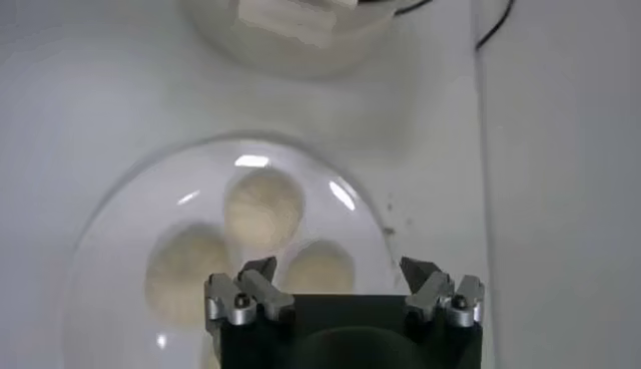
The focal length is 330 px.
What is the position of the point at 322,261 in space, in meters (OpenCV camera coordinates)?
(-0.002, 0.080, 0.349)

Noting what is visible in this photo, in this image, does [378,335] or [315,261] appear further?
[315,261]

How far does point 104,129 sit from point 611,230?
1.641 feet

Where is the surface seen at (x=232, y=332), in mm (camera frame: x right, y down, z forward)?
(-39, 62, 138)

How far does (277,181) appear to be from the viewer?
0.347 m

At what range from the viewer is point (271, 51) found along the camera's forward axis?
37.4cm

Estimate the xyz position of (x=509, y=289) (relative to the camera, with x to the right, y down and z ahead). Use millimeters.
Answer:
(229, 128, 404)

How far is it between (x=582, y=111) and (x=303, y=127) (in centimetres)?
29.9

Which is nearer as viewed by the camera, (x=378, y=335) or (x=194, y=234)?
(x=378, y=335)

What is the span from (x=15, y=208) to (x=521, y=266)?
544 mm

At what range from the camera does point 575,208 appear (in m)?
0.345

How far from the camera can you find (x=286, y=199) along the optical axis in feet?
1.144

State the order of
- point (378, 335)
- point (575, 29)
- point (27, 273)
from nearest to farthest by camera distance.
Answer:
point (378, 335), point (27, 273), point (575, 29)

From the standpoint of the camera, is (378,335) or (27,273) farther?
(27,273)

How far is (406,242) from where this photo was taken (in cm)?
37.8

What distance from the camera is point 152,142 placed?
0.331 m

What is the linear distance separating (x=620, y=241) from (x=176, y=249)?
0.418 meters

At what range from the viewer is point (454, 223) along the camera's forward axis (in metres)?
0.398

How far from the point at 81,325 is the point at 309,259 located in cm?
21.6

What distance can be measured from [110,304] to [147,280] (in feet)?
0.120

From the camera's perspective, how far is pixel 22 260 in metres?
0.292

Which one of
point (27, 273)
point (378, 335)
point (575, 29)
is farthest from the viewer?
point (575, 29)

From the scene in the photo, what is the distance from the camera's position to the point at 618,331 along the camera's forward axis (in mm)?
297
